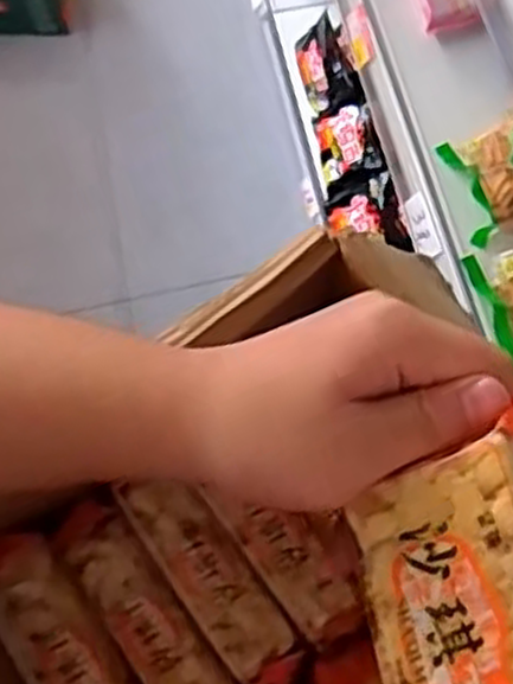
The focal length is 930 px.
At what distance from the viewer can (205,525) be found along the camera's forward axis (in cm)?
47.8

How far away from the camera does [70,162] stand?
1.797 m

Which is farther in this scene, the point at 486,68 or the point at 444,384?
the point at 486,68

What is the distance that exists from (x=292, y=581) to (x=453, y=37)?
0.667 meters

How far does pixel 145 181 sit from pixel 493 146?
3.253 ft

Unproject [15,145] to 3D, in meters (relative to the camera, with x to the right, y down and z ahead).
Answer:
(-0.466, -0.385, 1.809)

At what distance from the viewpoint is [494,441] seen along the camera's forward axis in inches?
12.74

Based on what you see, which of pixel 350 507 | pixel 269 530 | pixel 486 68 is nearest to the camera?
pixel 350 507

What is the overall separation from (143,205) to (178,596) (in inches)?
52.99

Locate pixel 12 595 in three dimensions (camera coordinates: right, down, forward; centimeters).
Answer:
(-10.7, 10.7, 45.9)

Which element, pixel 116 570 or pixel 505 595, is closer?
pixel 505 595

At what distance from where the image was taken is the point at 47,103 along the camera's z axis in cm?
180.8

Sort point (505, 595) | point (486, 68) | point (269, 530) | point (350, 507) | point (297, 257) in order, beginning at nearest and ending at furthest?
point (505, 595) → point (350, 507) → point (297, 257) → point (269, 530) → point (486, 68)

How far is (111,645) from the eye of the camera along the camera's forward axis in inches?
18.64

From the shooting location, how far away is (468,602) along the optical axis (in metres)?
0.319

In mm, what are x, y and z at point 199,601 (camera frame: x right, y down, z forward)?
(-24, 114, 464)

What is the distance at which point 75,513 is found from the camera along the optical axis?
48.9 centimetres

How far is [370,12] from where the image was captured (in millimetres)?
979

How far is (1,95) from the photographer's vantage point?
181.5cm

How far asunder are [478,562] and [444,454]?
1.40 inches

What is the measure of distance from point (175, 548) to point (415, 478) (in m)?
0.174

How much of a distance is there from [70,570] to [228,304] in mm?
156

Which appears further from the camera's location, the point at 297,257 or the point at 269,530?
the point at 269,530
